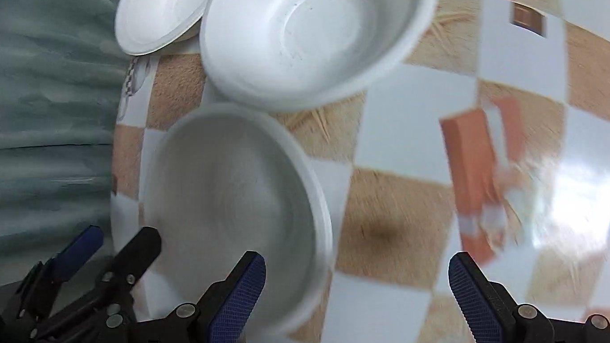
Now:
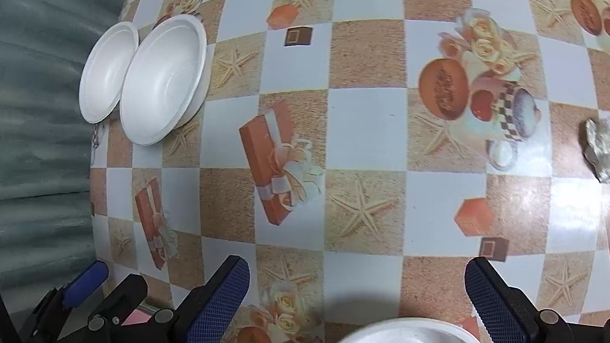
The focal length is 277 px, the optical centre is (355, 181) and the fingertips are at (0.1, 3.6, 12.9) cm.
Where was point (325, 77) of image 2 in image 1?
[564, 88]
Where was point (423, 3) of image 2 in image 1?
out of view
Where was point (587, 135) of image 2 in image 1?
out of view
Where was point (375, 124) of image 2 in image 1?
[603, 164]
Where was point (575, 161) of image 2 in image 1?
out of view
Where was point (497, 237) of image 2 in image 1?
out of view
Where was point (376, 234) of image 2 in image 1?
[576, 287]
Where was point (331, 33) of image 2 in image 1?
[565, 33]
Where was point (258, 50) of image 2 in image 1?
[471, 13]
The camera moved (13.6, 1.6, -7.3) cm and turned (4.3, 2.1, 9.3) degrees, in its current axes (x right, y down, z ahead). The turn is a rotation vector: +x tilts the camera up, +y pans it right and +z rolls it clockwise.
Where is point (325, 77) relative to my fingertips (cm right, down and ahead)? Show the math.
Match in image 1: (564, 88)
Lens distortion: too large to triangulate
Depth by eye: about 20.8 cm
Right of the camera: about -2.4 cm
Down from the camera: about -8.3 cm
Offset = (right, down, depth) - fingertips = (-2.4, -8.3, 20.8) - (0.1, 3.6, 12.9) = (-2.5, -11.9, 7.9) cm
Between the fingers? no
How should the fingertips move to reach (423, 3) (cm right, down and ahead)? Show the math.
Match in image 1: out of view, so can't triangulate
Depth by eye: about 19.4 cm
Right of the camera: about 5.8 cm
Down from the camera: about -15.1 cm
Offset = (right, down, depth) - fingertips = (5.8, -15.1, 19.4) - (0.1, 3.6, 12.9) = (5.7, -18.7, 6.5) cm
Between the fingers? no
